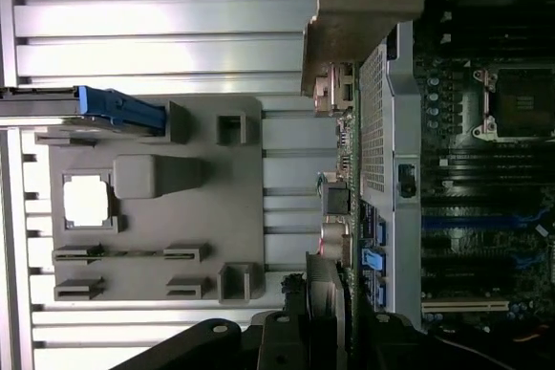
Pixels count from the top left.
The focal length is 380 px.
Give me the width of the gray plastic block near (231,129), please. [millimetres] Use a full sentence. To grasp the gray plastic block near (231,129), the gripper must open about 31 millimetres.
